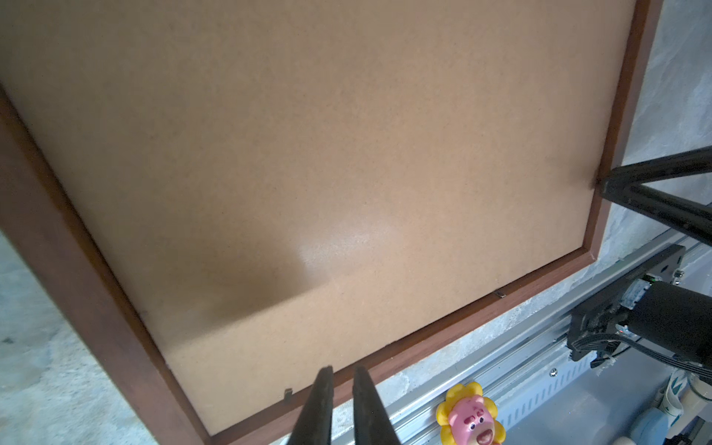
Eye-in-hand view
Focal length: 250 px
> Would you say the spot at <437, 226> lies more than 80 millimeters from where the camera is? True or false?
true
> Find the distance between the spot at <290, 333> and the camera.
137 millimeters
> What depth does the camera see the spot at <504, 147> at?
155 millimeters
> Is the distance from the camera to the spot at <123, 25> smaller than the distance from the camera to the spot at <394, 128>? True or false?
true
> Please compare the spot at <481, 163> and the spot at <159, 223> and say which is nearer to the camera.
the spot at <159, 223>
